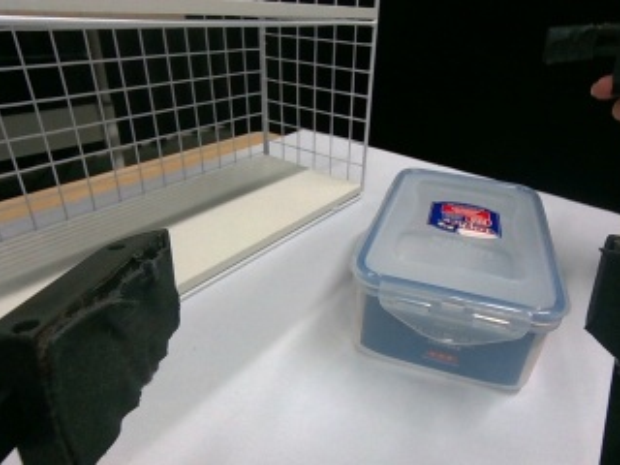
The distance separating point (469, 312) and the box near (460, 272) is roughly 28 millimetres.
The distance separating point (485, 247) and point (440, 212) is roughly 51 millimetres.
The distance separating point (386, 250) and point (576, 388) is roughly 148 millimetres.
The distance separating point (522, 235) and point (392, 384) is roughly 138 millimetres.
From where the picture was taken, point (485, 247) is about 273 millimetres away.
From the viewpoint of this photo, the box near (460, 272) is 251 millimetres away.
